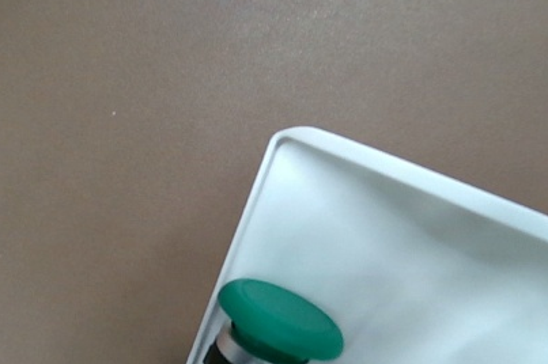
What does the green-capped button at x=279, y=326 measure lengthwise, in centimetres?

4.3

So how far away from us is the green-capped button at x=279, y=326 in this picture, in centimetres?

16.3

